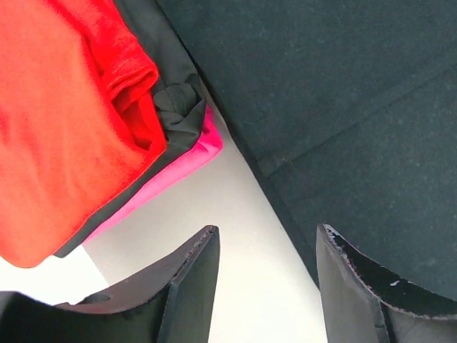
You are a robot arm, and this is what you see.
### Give me the range from the camera to the pink t-shirt at (x=186, y=164). A rough figure will do.
That's 0.25 m.

### How far in front of the end effector tip, along its axis, is the red t-shirt at (x=37, y=108)? A rough figure will do.
0.10 m from the fingertips.

### How far do the fingertips need to slide left or right to match up with the pink t-shirt at (x=186, y=164)? A rough figure will do.
It comes to 0.06 m to the left.

### If I wanted my jaws lined up with the red t-shirt at (x=37, y=108), how far would I slide sideways? A rough figure will do.
Just about 0.15 m to the left.

